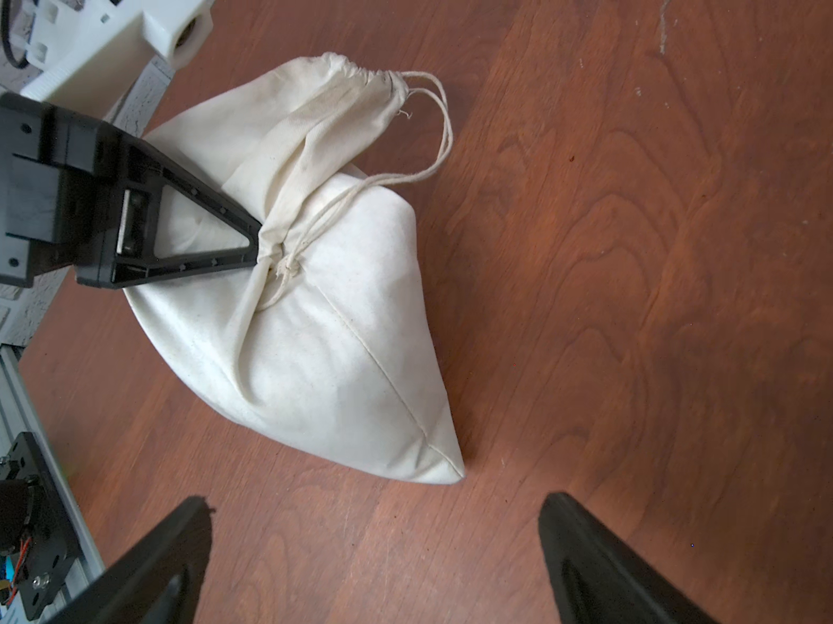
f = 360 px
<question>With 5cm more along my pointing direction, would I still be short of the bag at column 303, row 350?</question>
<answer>yes</answer>
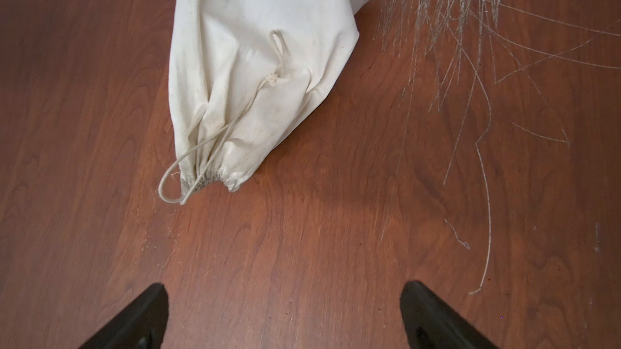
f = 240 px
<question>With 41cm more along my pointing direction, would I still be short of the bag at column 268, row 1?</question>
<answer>no</answer>
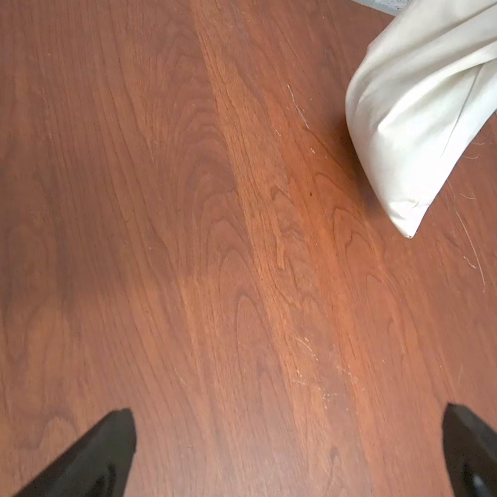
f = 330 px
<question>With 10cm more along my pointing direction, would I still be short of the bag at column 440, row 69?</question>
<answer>yes</answer>
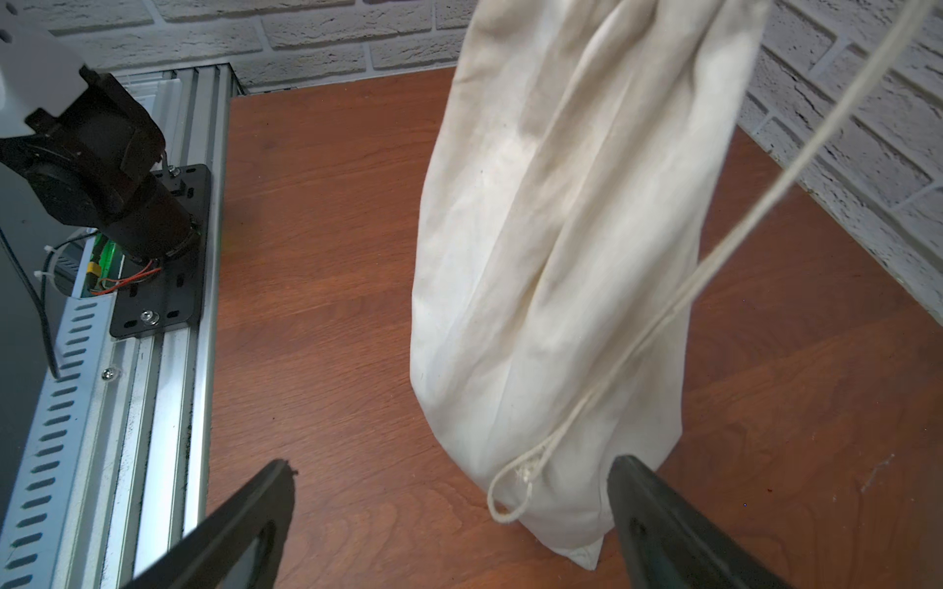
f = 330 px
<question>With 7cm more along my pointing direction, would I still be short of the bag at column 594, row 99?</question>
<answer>no</answer>
